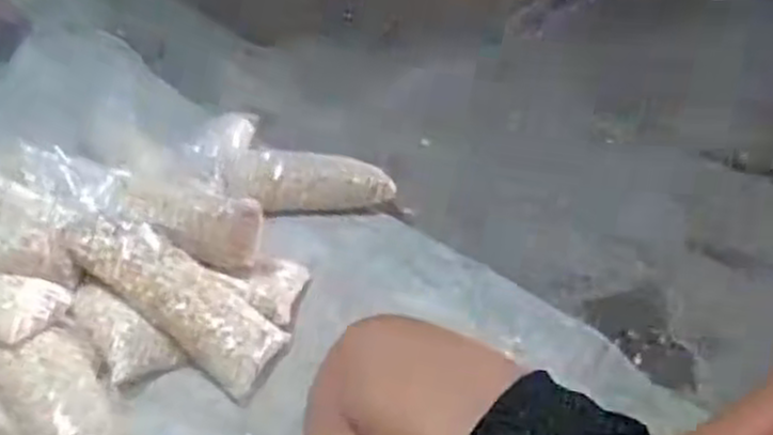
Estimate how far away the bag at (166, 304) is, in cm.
83.6
